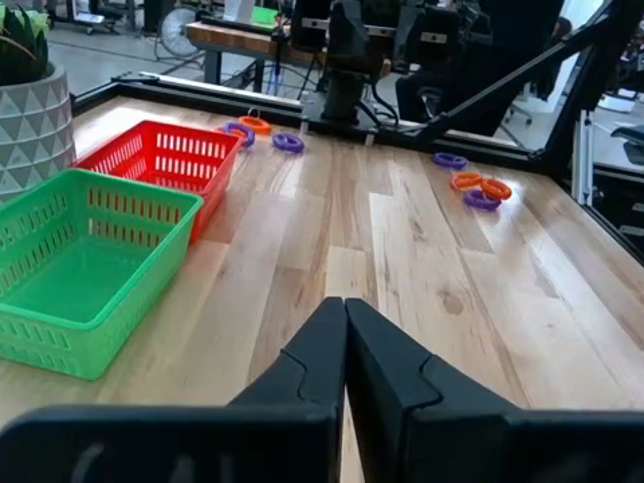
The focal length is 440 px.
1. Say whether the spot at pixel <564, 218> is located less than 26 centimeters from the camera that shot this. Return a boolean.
False
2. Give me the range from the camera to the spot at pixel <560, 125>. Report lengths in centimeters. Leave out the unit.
71.5
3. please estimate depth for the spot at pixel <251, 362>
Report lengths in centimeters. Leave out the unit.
27.5
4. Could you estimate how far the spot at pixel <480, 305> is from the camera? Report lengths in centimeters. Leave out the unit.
37.8
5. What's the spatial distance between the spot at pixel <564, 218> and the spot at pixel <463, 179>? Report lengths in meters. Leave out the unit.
0.143
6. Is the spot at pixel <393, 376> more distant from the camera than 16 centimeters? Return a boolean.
False
